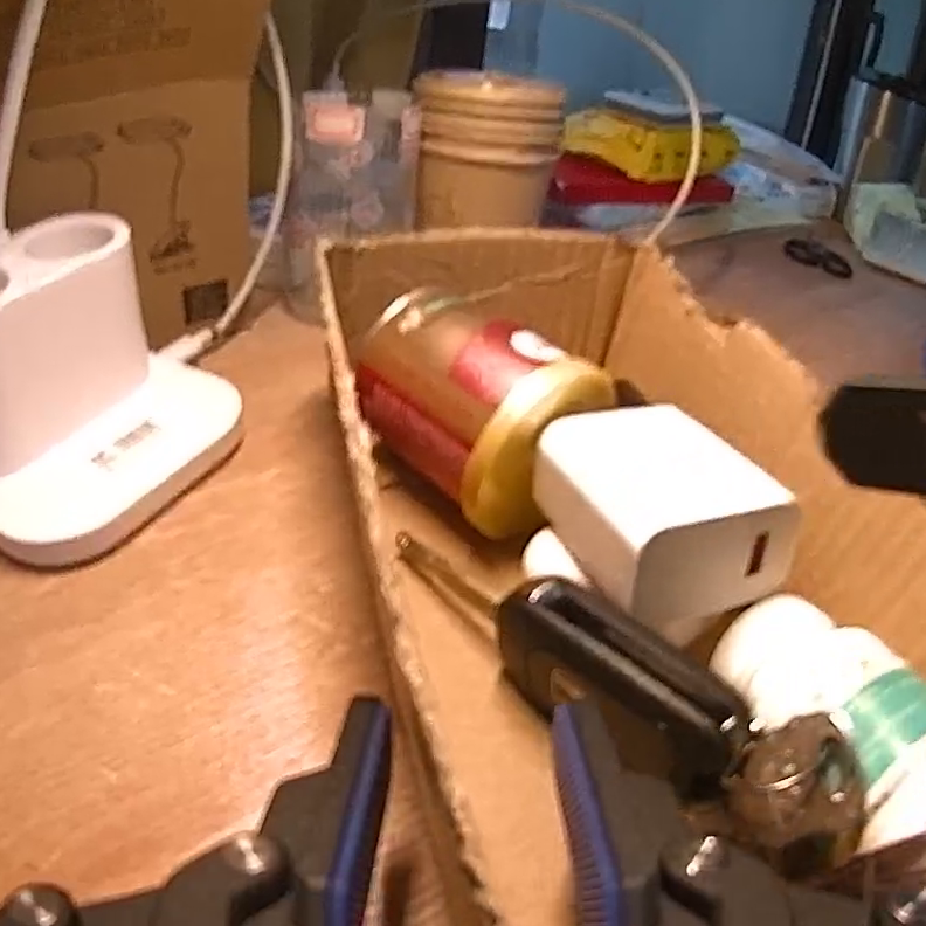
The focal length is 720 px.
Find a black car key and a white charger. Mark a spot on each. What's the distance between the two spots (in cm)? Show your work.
Black car key: at (564, 638), depth ≈ 15.2 cm
White charger: at (668, 518), depth ≈ 14.7 cm
Offset across the image ≈ 3.4 cm
Depth offset = 15.2 − 14.7 = 0.5 cm
Straight-line distance = √(offset across the image² + depth offset²) = √(3.4² + 0.5²) = 3.4 cm
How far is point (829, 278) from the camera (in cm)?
45.1
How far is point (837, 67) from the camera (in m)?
0.86
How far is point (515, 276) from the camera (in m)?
0.25
